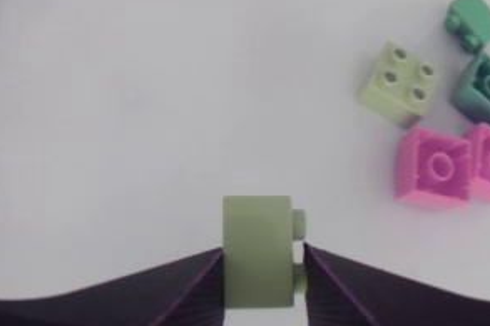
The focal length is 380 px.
A guess about which side of the lime green brick at (256, 251) the loose bricks is on turned out correct. Which side was guessed, left or right?
a) right b) left
Answer: a
If depth keying removed only the more distant of the loose bricks and the lime green brick at (256, 251), would the lime green brick at (256, 251) disappear from the picture?
a) no b) yes
Answer: a
Moving straight at a fixed speed, which of the lime green brick at (256, 251) or the loose bricks would take the camera fewer seconds to touch?
a) the loose bricks b) the lime green brick
Answer: b
A vertical line starts at the photo's centre and slides sideways. To cross the loose bricks before reaching a side edge, which way should it slide, right or left?
a) left b) right
Answer: b
